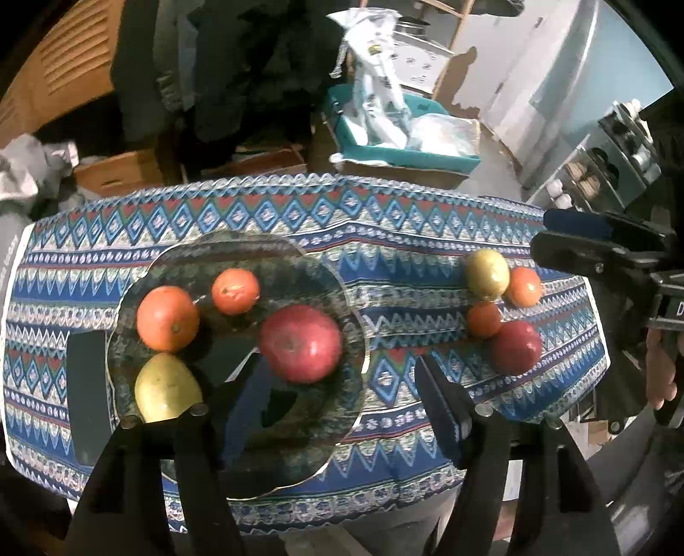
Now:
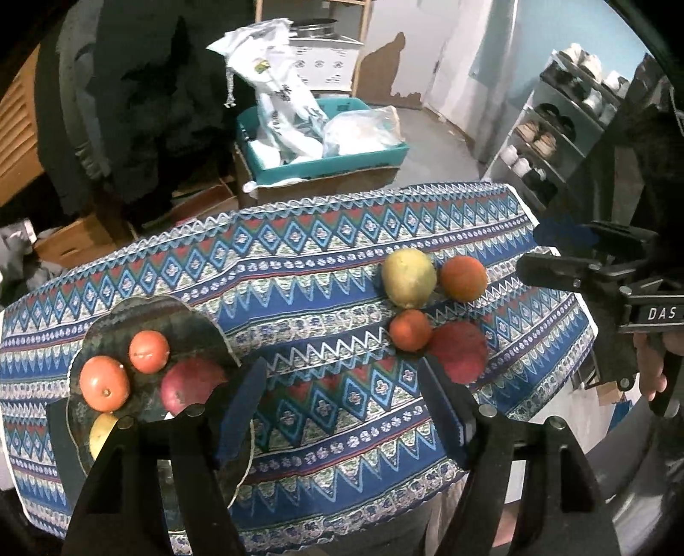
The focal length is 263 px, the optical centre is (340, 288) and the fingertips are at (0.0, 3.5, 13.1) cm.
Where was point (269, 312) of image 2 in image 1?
[375, 276]
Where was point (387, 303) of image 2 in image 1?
[465, 292]
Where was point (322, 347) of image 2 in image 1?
[416, 318]
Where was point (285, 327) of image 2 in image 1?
[388, 293]
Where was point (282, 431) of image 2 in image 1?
[377, 392]
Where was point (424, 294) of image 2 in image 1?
[500, 292]
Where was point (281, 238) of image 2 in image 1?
[384, 212]
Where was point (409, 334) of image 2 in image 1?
[486, 322]
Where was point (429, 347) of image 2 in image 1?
[495, 338]
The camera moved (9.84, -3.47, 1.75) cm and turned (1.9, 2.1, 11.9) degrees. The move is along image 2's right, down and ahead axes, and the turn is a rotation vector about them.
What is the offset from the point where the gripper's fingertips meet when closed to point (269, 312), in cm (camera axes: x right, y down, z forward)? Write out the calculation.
Match in image 1: (375, 276)
Lens distortion: small
Without the rotation = (375, 276) rotated by (-1.9, -2.1, -11.9) degrees = (363, 279)
Disparity in x = 363 - 269 = 94 px
Pixels from centre = 363 - 340 = 23 px
Depth = (focal length * move right - pixels from centre * move ahead) / disparity = (263 * 9.84 - 23 * 1.75) / 94 = (2587.92 - 40.25) / 94 = 2547.67 / 94 = 27.1 cm
Right of the camera ~ -7.5 cm
Down from the camera ~ 2.6 cm
From the fingertips = (right, down, depth) - fingertips = (-7.5, 2.6, 27.1) - (0.0, 3.5, 13.1) = (-7.5, -0.9, 14.0) cm
Would closing now pinch that exact spot? no
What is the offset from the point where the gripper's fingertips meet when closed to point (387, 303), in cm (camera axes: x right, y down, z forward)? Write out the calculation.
Match in image 1: (465, 292)
Lens distortion: too large to triangulate
Depth ~ 32.0 cm
Right of the camera = (x - centre x) * depth / focal length = (387 - 340) * 32.0 / 263 = 5.7 cm
Down from the camera = (y - centre y) * depth / focal length = (303 - 288) * 32.0 / 263 = 1.8 cm
From the fingertips = (right, down, depth) - fingertips = (5.7, 1.8, 32.0) - (0.0, 3.5, 13.1) = (5.7, -1.7, 18.9) cm
Would closing now pinch that exact spot? no
